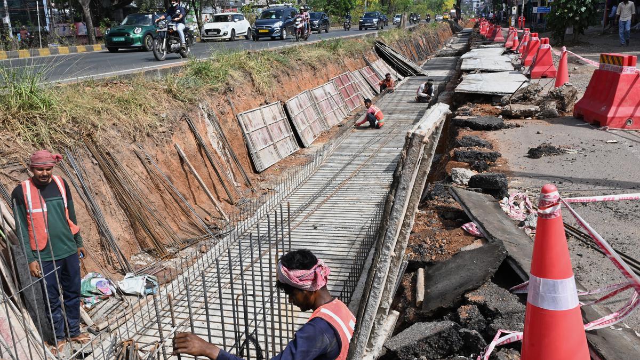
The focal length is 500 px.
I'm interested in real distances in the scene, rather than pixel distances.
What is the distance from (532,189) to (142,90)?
614cm

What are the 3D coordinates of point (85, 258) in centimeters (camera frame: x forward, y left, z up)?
(569, 266, -89)

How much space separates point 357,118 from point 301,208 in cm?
751

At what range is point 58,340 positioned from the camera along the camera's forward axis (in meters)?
4.44

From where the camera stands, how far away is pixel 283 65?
13.6 m

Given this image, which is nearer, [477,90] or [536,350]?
[536,350]

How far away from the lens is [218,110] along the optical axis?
984cm

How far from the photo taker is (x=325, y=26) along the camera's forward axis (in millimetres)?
35156

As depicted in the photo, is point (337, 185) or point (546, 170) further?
point (337, 185)

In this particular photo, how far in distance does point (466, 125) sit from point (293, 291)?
25.6 feet

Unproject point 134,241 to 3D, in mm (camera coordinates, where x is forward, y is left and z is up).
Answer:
(6492, 2404, -800)

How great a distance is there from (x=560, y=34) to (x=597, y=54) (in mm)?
3019

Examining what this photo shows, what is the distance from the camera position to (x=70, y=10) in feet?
105

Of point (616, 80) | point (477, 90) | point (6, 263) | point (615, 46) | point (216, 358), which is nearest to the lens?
point (216, 358)

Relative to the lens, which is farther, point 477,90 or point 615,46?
point 615,46

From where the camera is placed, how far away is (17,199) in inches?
169

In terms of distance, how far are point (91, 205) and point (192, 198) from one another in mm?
2039

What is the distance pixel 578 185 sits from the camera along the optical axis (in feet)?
20.3

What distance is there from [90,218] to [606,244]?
5404mm

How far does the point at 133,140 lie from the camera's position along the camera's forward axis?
7.31m

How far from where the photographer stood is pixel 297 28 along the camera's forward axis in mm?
23188

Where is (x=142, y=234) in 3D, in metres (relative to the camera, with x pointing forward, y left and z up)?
(6.55, 2.32, -0.71)

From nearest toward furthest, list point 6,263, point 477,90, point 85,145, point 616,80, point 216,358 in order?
point 216,358
point 6,263
point 85,145
point 616,80
point 477,90
